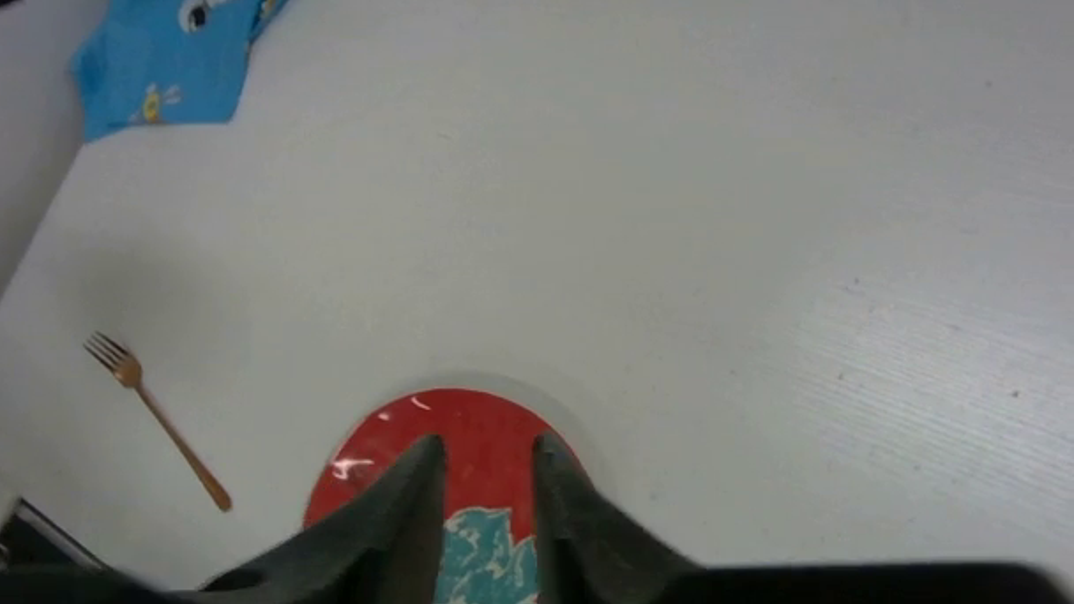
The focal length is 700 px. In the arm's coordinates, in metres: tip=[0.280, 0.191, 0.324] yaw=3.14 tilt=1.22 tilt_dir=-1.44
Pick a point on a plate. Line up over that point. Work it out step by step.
Plate: at (354, 470)
Going straight down, the gripper lands at: (684, 533)
Error right in the image: about -0.215 m
Error up in the image: about 0.049 m
Image right, in the arm's axes = (cos(yaw), sin(yaw)) = (cos(3.14), sin(3.14)) = (-1.000, 0.002)
Image up, in the arm's axes = (-sin(yaw), cos(yaw)) = (-0.002, -1.000)
Move = error right * image right + error up * image up = -0.215 * (-1.000, 0.002) + 0.049 * (-0.002, -1.000) = (0.215, -0.049) m
New position = tip + move = (0.280, 0.191) + (0.215, -0.049) = (0.495, 0.142) m
Length of the move = sqrt(0.215^2 + (-0.049)^2) = 0.221 m
Lined up before moving (within 0.02 m)? 0.221 >= 0.02, so no
